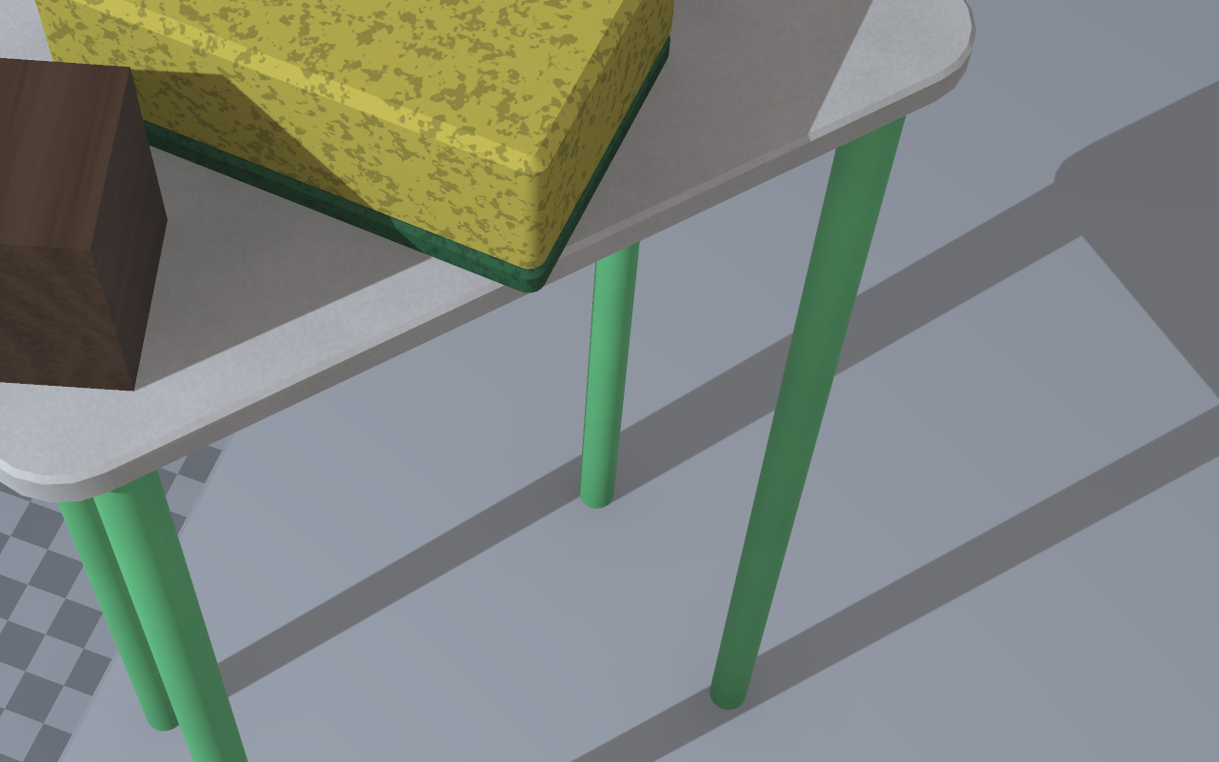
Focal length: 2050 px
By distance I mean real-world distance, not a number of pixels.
The spot at pixel (121, 591) lies at a distance from the spot at pixel (308, 360) of about 223 millimetres.
From the viewpoint of this photo, the spot at pixel (369, 189) is 321 millimetres away.
The range from the camera to the spot at pixel (601, 76) is 311 millimetres.
The z-distance from the camera to the spot at pixel (1160, 61) is 752 millimetres.
Comparing the spot at pixel (866, 506) and the spot at pixel (121, 591), the smaller distance from the camera belongs to the spot at pixel (121, 591).
In the real scene, the spot at pixel (866, 506) and the spot at pixel (601, 76) are separated by 362 millimetres, point to point.
The actual distance between the spot at pixel (378, 144) and the spot at pixel (1160, 61) is close to 508 millimetres.
By my estimate, the spot at pixel (378, 144) is 310 millimetres from the camera.
